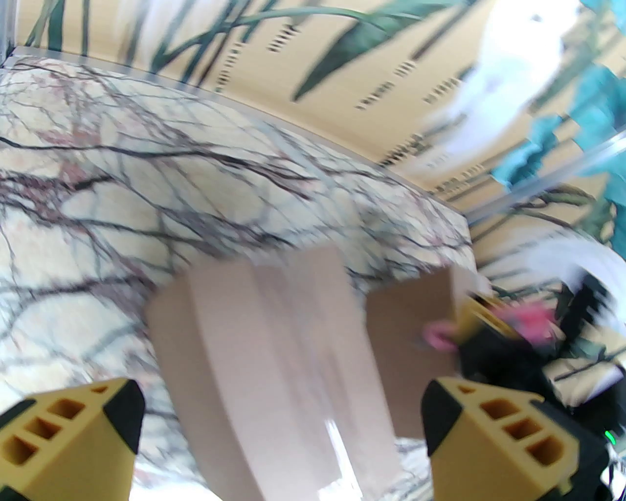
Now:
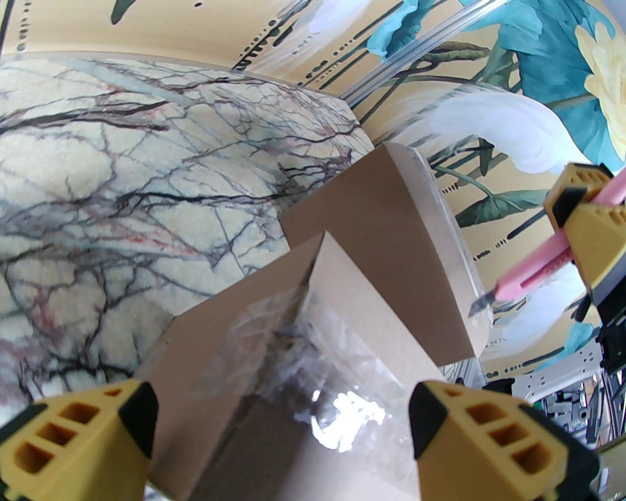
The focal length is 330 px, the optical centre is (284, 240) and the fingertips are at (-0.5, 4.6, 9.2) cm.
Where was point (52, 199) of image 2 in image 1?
[217, 215]
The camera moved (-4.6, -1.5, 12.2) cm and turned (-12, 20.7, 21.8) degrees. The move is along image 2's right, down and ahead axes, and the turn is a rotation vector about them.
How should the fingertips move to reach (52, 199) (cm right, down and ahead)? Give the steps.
Match in image 1: (217, 215)
Lens distortion: small
With the camera's turn undone = (217, 215) rotated by (12, -20.7, -21.8) degrees = (54, 193)
Parallax in y = 193 - 199 = -6 px, too small to triangulate
Depth ≈ 21.3 cm
Right of the camera ≈ -18.9 cm
Down from the camera ≈ -3.4 cm
Offset = (right, down, depth) - fingertips = (-18.9, -3.4, 21.3) - (-0.5, 4.6, 9.2) = (-18.4, -8.0, 12.1) cm
Between the fingers? no
